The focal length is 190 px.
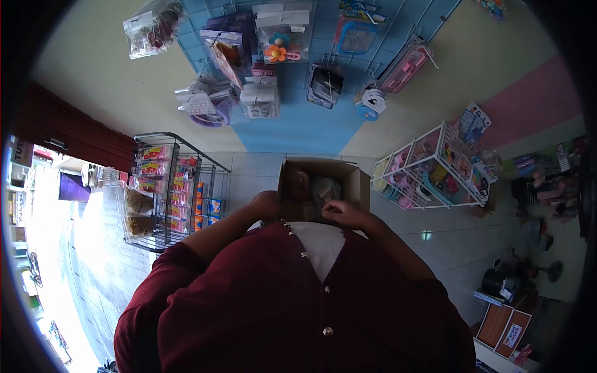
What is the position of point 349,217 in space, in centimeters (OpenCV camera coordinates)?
(12.3, 5.9, 46.1)

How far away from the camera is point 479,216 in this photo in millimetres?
1274

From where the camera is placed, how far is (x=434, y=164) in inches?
30.52

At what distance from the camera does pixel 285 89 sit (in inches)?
23.56

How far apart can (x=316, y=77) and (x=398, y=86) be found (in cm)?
22.7

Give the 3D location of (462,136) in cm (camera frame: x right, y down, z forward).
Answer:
(69.0, -23.9, 56.6)

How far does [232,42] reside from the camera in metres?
0.26

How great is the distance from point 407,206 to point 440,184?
0.43 metres

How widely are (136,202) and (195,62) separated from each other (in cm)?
52.2

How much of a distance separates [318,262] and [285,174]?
0.40 meters

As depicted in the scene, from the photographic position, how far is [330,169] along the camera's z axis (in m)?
0.57

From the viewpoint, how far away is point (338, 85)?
44.5 centimetres

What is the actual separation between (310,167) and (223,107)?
330mm

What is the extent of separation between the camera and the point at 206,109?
0.47 m

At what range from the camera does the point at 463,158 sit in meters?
0.62

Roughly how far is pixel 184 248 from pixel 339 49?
1.630 ft

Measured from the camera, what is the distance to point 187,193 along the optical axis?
0.80 meters

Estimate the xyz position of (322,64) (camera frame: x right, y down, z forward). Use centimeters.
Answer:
(6.2, -36.1, 44.5)
